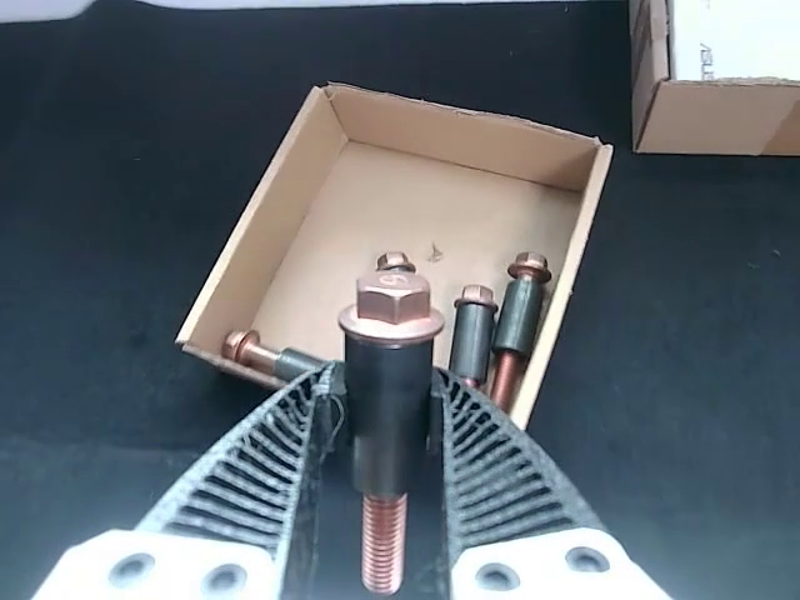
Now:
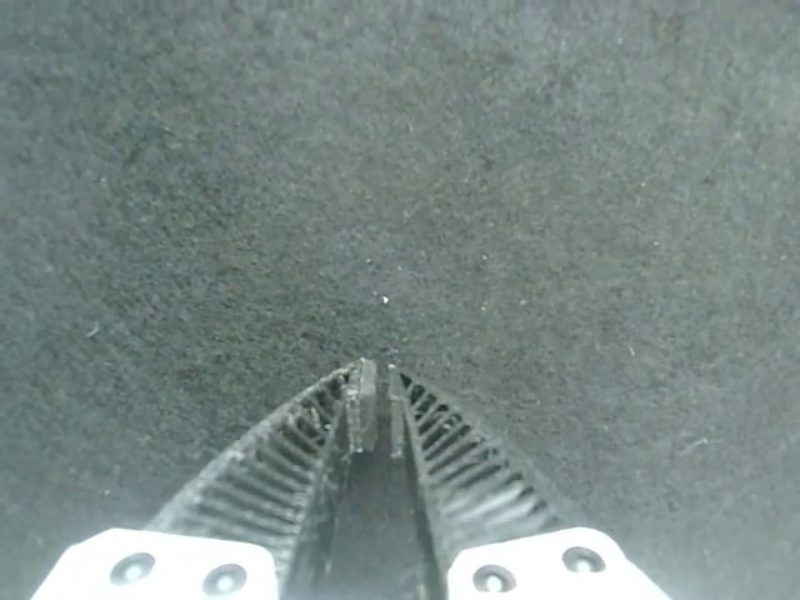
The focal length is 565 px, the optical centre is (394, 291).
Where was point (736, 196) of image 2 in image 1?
out of view
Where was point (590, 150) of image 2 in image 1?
out of view
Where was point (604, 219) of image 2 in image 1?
out of view
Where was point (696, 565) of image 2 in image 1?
out of view
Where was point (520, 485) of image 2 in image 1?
on the gripper
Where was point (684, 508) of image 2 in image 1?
out of view
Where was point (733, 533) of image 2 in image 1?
out of view
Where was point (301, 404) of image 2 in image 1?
on the gripper
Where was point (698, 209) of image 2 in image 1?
out of view
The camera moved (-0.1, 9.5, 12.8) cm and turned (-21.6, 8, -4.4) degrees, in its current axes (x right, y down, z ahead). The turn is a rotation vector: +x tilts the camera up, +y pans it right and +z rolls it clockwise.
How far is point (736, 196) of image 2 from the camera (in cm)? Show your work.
Match in image 1: out of view, so can't triangulate
Estimated depth ≈ 13.2 cm
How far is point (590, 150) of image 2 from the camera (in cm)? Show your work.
Match in image 1: out of view, so can't triangulate
Estimated depth ≈ 13.4 cm
